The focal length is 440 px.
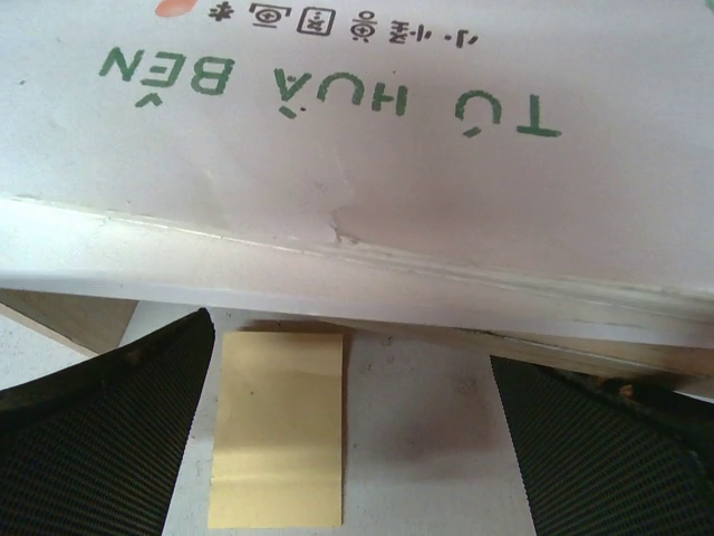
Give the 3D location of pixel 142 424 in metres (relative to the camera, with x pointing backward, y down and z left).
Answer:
(-0.101, 0.035, 0.049)

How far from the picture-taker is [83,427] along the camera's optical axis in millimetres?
79

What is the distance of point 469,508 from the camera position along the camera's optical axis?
0.176 meters

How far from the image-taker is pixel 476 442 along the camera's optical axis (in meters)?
0.186

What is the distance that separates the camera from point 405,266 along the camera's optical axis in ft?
0.225

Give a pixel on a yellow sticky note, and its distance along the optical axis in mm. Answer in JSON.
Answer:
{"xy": [277, 430], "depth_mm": 181}

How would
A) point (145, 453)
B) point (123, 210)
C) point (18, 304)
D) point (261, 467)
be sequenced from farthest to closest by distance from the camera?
point (261, 467)
point (18, 304)
point (145, 453)
point (123, 210)

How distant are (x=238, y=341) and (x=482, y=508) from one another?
0.402ft

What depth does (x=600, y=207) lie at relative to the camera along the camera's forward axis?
71 millimetres

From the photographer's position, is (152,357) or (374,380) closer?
(152,357)

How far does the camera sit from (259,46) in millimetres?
85

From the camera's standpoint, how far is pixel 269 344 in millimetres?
194

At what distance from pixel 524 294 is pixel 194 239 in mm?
53

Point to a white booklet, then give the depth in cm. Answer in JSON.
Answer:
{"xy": [357, 145], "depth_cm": 7.6}

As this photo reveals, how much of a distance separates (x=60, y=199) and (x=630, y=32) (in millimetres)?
111

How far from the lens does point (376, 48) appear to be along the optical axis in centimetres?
8.5

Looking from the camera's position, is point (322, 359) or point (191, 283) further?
point (322, 359)

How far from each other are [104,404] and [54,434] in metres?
0.014

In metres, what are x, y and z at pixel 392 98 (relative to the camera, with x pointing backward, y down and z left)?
(-0.080, -0.032, -0.007)
